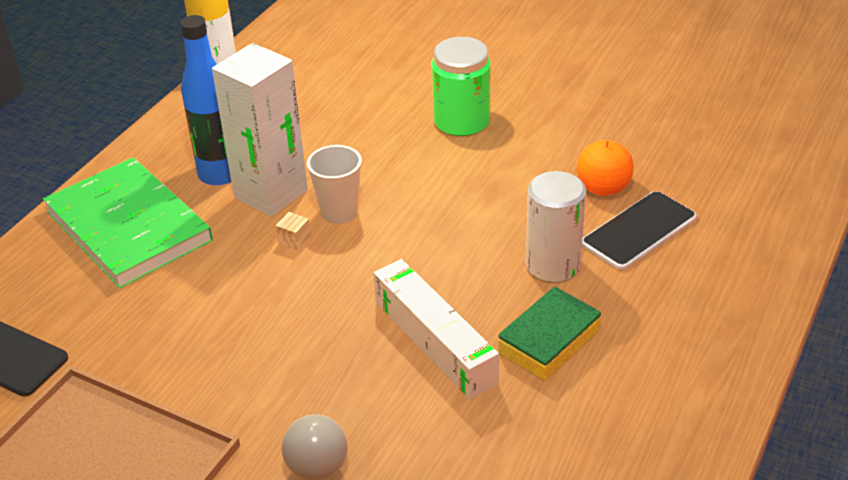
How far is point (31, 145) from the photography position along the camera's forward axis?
10.417ft

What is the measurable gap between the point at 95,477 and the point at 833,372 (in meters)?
1.73

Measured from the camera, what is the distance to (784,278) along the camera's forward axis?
55.86 inches

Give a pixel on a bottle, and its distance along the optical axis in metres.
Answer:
[203, 104], 1.503 metres

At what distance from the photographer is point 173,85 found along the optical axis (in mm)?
3371

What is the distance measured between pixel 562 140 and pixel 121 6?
2434 mm

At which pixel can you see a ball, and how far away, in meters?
(314,447), 1.173 meters

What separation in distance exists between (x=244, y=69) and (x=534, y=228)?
15.50 inches

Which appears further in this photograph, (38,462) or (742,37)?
(742,37)

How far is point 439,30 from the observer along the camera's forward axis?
186.5 centimetres

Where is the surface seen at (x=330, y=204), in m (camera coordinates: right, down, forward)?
(-0.117, -0.044, 1.495)

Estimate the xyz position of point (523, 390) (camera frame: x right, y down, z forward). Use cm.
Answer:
(10.8, 16.3, 129.9)

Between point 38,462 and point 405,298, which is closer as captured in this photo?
point 38,462

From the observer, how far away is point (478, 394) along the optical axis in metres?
1.29

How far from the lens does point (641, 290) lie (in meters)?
1.41

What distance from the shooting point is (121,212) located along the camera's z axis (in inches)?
59.66

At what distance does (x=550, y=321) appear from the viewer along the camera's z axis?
4.378 feet

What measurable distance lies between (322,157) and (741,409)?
0.59m
